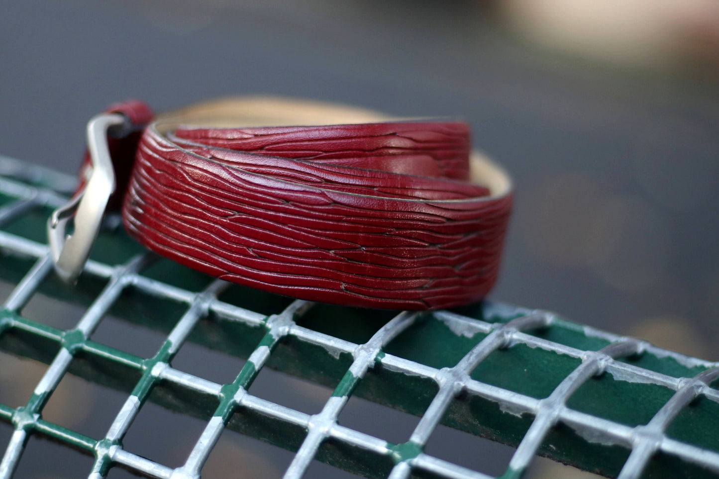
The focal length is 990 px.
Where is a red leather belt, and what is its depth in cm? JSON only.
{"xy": [309, 203], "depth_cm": 27.7}
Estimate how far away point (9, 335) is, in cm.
30.3
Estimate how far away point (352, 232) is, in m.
0.28
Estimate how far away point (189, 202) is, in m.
0.29
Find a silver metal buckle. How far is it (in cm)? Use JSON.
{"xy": [85, 203], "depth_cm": 29.7}
